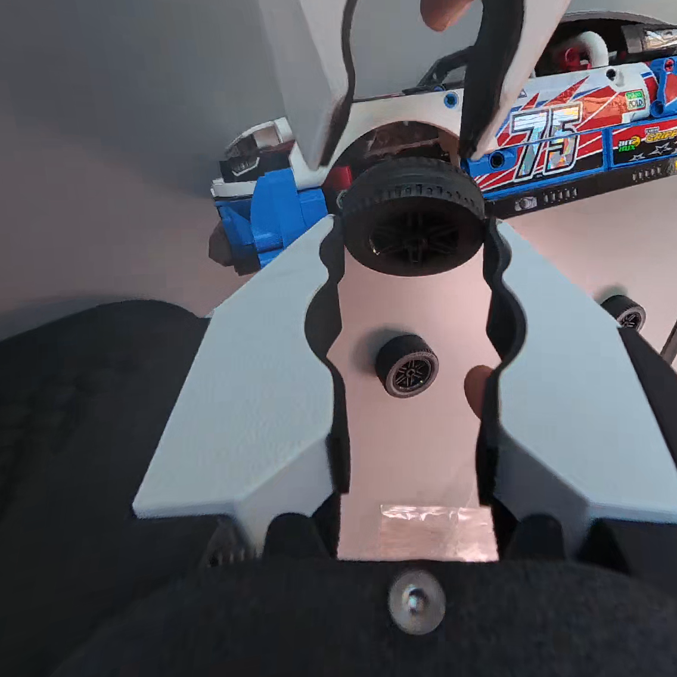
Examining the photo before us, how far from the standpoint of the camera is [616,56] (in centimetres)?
17.9

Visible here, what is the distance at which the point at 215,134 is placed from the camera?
0.241m

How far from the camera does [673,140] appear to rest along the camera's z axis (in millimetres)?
168

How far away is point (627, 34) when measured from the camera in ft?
0.556

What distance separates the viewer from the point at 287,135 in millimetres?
148

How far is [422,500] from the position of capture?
18.92 inches

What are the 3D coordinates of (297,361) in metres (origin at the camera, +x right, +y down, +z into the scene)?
(-0.006, 0.003, 0.088)

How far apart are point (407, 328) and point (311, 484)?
283mm

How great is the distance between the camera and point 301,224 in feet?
0.493

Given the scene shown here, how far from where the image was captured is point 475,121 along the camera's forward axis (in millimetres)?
118

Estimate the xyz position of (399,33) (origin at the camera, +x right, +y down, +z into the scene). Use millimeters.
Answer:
(32, -162, 231)

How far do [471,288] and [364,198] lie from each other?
236 mm

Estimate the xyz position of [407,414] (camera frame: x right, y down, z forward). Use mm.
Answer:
(60, 59, 404)

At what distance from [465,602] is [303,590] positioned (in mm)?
17

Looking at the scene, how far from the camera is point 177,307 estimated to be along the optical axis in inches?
11.38
